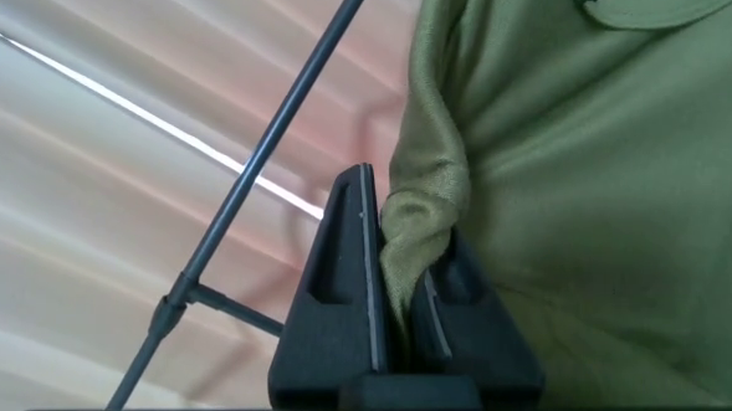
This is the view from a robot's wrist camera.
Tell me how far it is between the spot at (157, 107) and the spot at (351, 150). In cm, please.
Approximately 31.8 cm
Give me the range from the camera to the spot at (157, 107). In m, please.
Approximately 0.602 m
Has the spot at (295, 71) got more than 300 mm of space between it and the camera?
Yes
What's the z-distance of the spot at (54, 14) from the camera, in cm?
Approximately 55.8 cm
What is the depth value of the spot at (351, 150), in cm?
Approximately 71.9 cm
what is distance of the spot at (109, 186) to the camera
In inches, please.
Approximately 24.4 in
